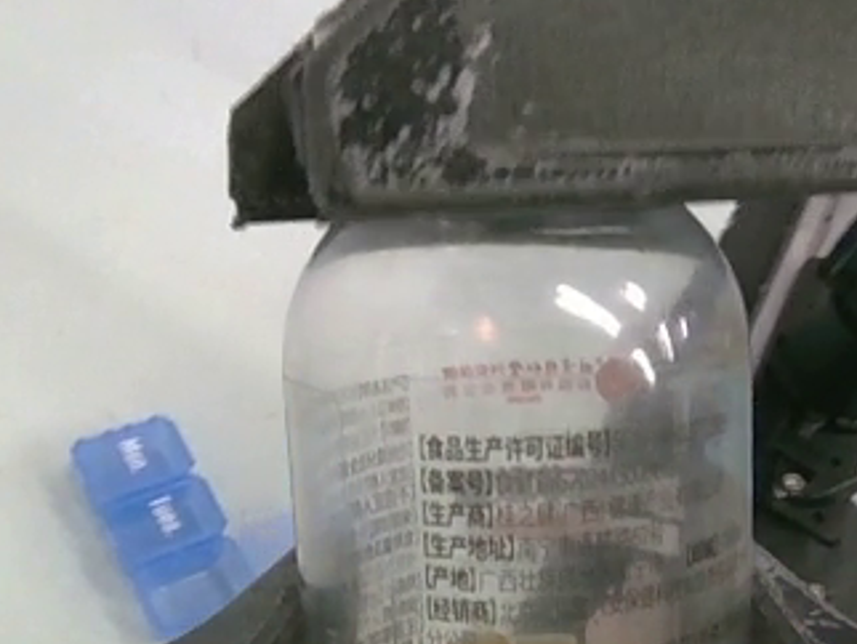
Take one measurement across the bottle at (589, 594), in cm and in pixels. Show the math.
Real size: about 4.9 cm
Endpoints: (304, 601), (748, 591)
Size in the image = sqrt((748 - 304)^2 + (601 - 591)^2) = 444 px
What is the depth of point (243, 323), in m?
0.47
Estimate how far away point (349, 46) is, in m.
0.08
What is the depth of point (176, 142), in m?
0.52
